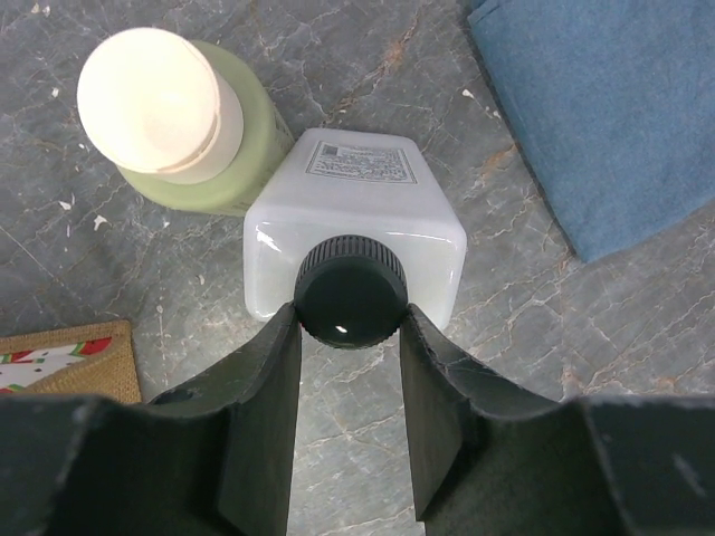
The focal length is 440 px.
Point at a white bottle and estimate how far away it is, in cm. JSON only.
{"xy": [343, 183], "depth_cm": 17.1}
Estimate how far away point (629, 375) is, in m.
0.318
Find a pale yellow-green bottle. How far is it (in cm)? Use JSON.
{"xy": [187, 123], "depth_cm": 14.4}
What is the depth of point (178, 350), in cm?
30.9
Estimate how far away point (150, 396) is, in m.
0.311
